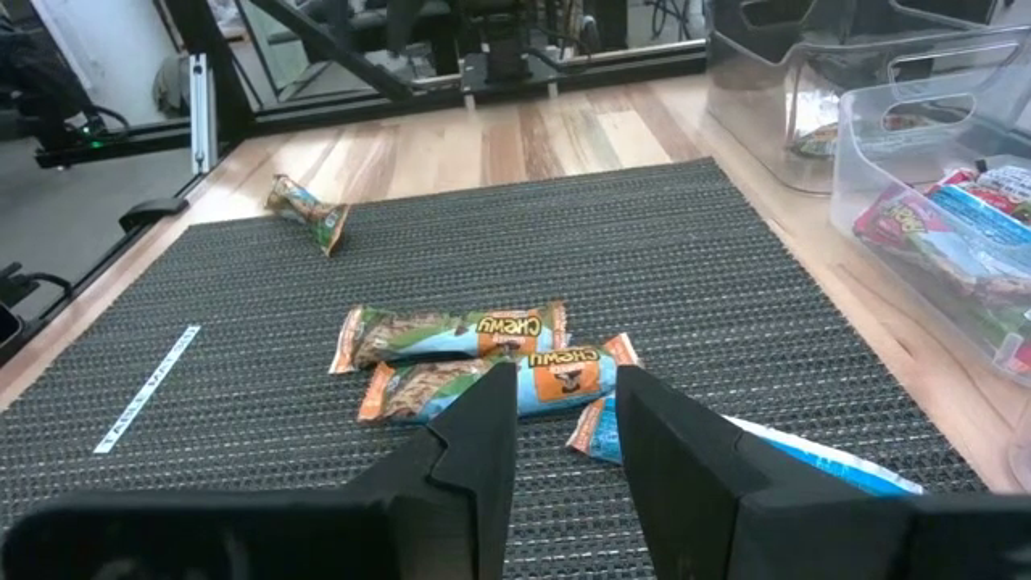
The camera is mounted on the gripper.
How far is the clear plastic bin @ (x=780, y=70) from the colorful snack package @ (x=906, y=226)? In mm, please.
146
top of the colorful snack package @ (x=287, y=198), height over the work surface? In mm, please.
35
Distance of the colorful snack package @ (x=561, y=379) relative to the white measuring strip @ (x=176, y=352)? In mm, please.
258
